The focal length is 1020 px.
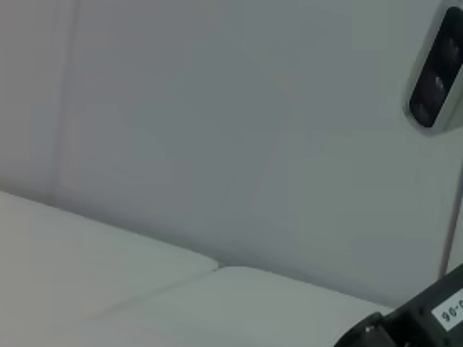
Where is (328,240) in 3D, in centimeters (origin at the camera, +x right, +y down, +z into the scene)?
(8.1, 5.7, 85.8)

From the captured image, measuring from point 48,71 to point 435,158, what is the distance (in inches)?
14.79

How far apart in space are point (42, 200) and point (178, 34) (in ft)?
0.701

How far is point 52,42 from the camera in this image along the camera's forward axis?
95.6cm

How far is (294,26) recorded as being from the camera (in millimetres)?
850

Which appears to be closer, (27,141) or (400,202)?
(400,202)

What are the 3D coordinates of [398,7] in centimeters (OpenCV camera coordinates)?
(13.3, -13.2, 80.9)

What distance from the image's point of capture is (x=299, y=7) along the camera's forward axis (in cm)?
84.6

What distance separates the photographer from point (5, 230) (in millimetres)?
863

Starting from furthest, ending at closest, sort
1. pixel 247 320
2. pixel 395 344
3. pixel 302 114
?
pixel 302 114 → pixel 247 320 → pixel 395 344

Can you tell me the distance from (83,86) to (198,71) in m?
0.121

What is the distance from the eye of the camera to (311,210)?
0.862 metres

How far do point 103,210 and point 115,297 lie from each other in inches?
8.58

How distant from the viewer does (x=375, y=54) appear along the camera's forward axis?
0.822 m

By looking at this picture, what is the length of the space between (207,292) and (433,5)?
0.937ft

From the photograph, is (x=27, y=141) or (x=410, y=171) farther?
(x=27, y=141)

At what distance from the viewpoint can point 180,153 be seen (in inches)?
35.89

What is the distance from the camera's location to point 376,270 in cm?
84.2

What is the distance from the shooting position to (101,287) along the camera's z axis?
76.2 cm

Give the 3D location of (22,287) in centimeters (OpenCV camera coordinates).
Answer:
(-14.7, 8.1, 73.3)

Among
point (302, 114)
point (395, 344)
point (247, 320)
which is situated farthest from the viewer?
point (302, 114)

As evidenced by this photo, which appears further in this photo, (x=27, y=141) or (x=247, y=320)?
(x=27, y=141)

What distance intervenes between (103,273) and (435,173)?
0.274 metres
